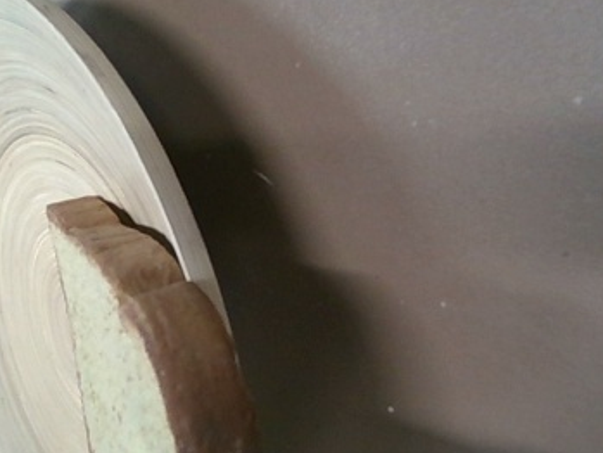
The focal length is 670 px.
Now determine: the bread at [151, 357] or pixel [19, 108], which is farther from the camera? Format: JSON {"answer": "pixel [19, 108]"}
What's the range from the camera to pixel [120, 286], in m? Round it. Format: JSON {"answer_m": 0.16}
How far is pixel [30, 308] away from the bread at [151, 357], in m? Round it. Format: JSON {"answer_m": 0.22}
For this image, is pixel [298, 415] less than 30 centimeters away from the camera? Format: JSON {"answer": true}
